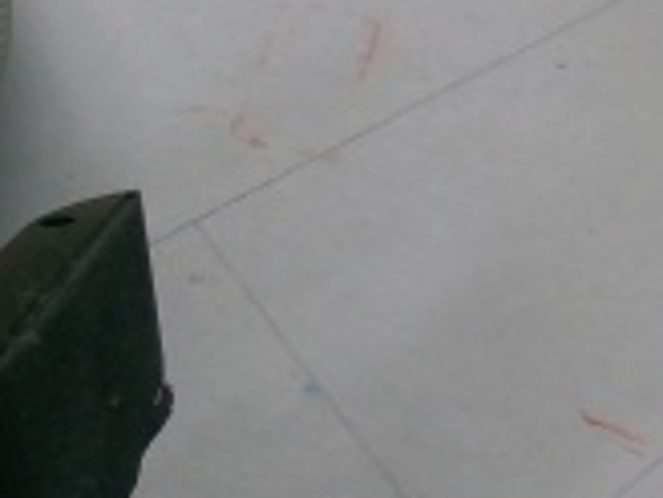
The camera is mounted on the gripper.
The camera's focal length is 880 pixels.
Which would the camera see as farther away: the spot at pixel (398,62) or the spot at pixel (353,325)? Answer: spot at pixel (398,62)
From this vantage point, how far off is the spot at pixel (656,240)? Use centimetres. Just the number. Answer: 18.3
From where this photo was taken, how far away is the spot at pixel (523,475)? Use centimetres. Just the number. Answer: 15.5
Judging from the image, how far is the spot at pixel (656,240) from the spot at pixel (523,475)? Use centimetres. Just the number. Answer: 6.2
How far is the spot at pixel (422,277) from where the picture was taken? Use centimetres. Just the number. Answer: 17.6
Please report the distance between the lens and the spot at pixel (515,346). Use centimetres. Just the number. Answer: 16.9
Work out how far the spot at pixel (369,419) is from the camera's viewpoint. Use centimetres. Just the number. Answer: 16.0
